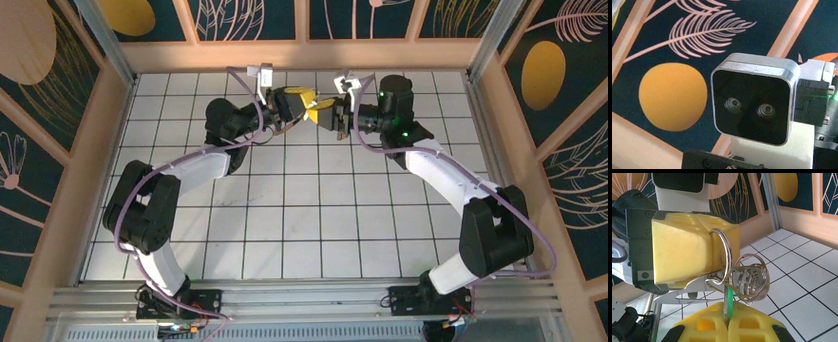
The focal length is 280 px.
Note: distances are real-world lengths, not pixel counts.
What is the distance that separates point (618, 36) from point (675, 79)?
7.18 inches

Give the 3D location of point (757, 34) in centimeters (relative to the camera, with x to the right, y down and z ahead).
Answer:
(7.9, -12.2, 68.2)

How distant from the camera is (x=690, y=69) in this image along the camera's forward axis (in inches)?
27.69

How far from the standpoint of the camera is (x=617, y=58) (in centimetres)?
71.8

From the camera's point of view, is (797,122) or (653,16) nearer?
(797,122)

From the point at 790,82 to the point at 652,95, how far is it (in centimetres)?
62.5

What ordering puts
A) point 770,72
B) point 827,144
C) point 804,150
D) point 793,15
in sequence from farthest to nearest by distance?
point 793,15
point 827,144
point 804,150
point 770,72

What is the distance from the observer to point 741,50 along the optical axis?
2.258ft

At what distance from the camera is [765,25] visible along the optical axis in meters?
0.678

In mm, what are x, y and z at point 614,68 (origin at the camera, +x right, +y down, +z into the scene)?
(-284, -40, 721)

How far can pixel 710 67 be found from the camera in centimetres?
69.8

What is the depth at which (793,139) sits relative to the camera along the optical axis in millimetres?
153

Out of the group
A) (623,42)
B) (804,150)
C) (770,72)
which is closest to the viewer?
(770,72)

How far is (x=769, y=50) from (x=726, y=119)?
0.550 metres

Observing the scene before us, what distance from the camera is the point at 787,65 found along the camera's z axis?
0.138m

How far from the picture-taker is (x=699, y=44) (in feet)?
2.289

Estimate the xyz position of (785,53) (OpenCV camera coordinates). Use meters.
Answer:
(0.148, -0.074, 0.677)

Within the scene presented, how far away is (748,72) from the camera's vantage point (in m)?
0.134

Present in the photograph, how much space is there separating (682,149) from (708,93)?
0.529ft

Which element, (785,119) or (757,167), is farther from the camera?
(757,167)

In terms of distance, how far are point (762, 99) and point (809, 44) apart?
1.882 feet

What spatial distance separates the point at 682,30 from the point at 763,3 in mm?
211

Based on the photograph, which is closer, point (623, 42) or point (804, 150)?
point (804, 150)
